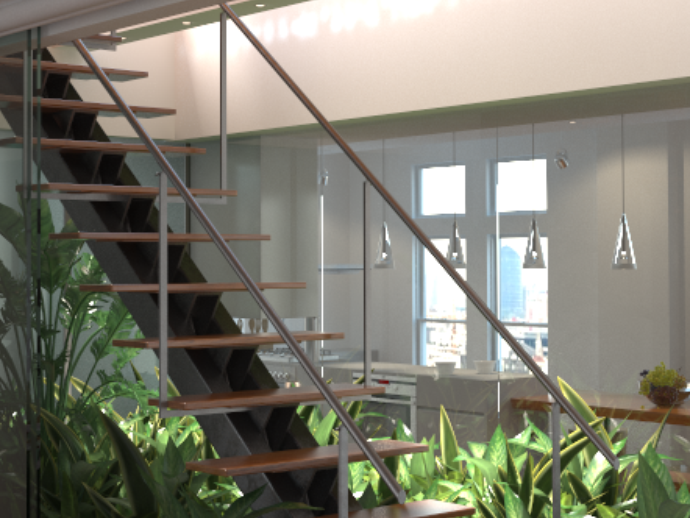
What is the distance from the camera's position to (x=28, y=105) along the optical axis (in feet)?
13.6

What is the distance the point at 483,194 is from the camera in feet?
20.0

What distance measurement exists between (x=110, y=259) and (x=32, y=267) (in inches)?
22.2

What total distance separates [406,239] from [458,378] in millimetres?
711

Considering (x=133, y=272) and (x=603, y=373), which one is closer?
(x=133, y=272)

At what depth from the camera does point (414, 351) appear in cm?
644

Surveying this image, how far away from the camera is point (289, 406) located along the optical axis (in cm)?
422

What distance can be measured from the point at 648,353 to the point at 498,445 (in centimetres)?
75

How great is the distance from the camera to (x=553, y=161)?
228 inches

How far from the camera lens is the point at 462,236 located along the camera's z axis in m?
6.20

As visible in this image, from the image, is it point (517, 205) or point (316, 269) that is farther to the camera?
point (316, 269)

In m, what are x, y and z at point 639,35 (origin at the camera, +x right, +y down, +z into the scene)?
(1.12, -0.86, 5.28)

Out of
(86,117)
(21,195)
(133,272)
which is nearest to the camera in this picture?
(21,195)

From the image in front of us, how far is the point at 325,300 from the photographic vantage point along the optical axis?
693 cm

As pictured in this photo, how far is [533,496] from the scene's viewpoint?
15.0 ft

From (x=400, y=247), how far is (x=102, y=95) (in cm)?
197

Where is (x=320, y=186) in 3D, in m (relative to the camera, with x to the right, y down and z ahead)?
(-0.12, -0.37, 6.96)

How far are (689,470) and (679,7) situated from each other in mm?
1751

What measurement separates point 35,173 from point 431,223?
2.56 metres

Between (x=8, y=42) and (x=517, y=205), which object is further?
(x=517, y=205)

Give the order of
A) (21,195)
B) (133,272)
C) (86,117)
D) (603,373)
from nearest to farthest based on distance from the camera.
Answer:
(21,195) < (133,272) < (86,117) < (603,373)

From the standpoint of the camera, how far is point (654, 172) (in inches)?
213

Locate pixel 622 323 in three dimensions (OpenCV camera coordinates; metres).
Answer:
(1.10, 0.26, 5.53)
